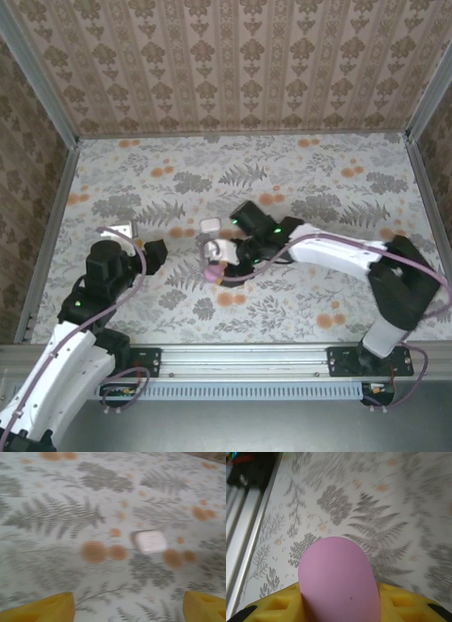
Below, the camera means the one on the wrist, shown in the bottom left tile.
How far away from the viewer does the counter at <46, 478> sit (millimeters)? approximately 344 mm
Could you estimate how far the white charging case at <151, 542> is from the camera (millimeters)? approximately 307 mm
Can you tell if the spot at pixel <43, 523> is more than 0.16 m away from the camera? yep
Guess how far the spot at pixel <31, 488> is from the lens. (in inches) approximately 12.7 in
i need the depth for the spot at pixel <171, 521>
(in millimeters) approximately 382 mm
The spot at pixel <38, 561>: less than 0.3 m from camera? yep
